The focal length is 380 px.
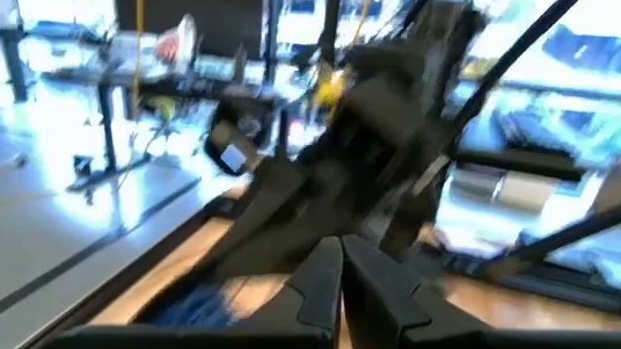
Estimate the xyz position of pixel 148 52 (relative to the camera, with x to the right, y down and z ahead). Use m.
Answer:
(-1.193, -0.895, 2.742)

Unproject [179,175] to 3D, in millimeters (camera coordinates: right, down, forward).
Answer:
(-1064, 11, 2988)

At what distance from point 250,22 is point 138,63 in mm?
971

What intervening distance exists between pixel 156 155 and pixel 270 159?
3366 mm

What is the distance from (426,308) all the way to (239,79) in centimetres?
224.0

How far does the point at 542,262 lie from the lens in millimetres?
648

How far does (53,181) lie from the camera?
2670 mm

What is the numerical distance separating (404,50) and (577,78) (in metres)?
3.281

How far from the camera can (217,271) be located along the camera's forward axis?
0.172 meters

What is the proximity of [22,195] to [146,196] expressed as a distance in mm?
802

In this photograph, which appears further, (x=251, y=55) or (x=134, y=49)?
(x=251, y=55)

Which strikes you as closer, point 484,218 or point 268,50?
point 484,218

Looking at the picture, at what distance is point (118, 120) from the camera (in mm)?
3361

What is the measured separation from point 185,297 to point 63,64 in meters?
2.720

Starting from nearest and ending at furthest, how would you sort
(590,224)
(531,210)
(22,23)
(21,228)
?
1. (590,224)
2. (21,228)
3. (531,210)
4. (22,23)

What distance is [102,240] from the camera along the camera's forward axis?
2.058 meters

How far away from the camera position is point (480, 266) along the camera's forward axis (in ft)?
2.038

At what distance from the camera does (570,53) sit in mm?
2814

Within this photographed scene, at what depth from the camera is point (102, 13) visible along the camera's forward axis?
329.7 cm

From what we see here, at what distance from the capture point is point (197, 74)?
2343 mm

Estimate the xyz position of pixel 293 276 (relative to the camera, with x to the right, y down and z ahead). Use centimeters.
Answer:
(-0.4, 2.1, 7.6)

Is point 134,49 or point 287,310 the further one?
point 134,49

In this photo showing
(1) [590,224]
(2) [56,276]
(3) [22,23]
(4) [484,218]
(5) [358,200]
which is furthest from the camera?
(3) [22,23]
